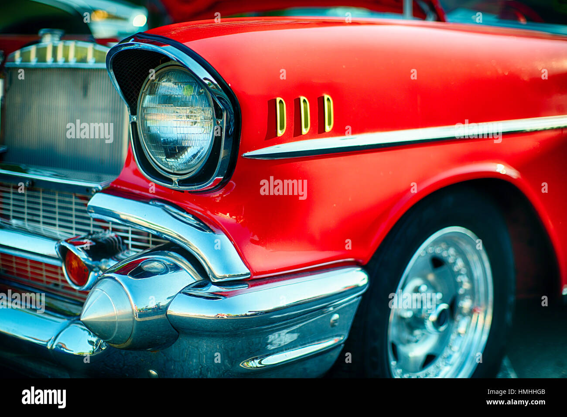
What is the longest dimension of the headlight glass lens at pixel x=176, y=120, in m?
Best guess, 0.184 m.

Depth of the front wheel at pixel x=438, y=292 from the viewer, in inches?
About 65.7 in.

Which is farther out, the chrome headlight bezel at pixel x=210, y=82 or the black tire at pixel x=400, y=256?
Looks like the black tire.

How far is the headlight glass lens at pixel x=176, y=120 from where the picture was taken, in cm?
134.5 cm from the camera.

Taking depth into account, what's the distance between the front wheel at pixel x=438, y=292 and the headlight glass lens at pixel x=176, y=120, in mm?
Best guess: 687 mm.

